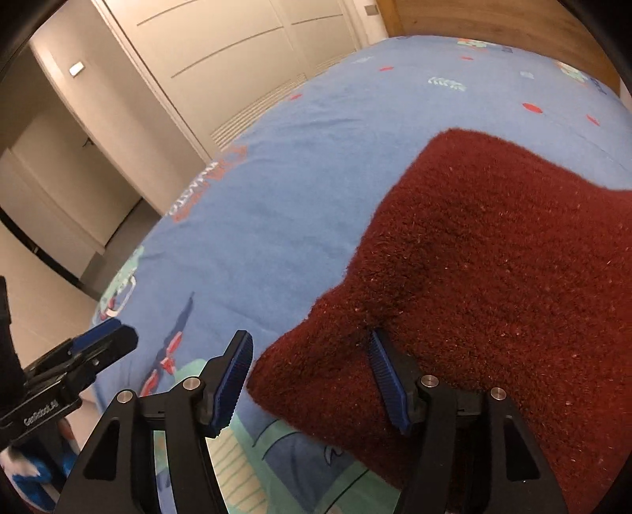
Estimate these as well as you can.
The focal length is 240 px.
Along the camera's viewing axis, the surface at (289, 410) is 9.9 centimetres out.
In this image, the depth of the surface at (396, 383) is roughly 6.9 centimetres.
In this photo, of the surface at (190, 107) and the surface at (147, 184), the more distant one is the surface at (147, 184).
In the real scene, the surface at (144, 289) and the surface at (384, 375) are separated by 29.3 centimetres, point to point.
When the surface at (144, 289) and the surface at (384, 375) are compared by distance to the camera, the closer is the surface at (384, 375).
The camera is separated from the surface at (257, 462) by 12.9 centimetres.
